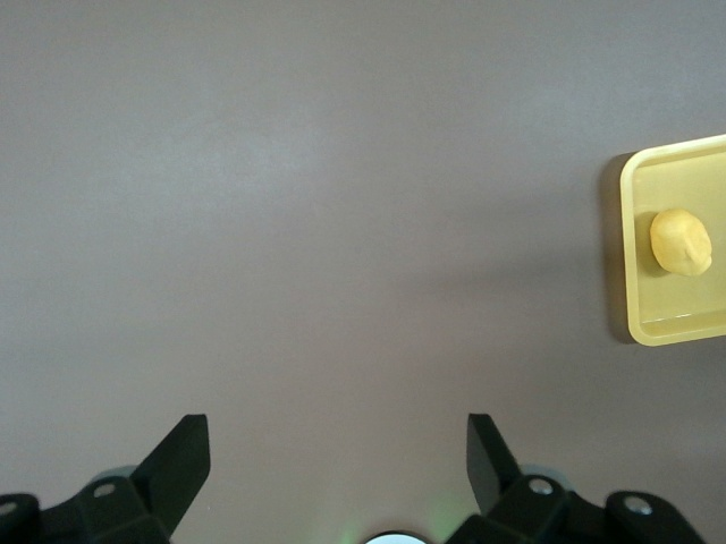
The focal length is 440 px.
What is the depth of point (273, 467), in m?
0.679
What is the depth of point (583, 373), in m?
0.624
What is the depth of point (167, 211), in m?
0.604
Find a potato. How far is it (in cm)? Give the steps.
Position in the image: (682, 240)
Edges: (680, 209), (680, 274)
Size in pixels = 274 - 209 = 65 px
True size ≈ 8.3 cm
Distance = focal length · true size / size in pixels = 440 · 8.3 / 65 = 56.2 cm
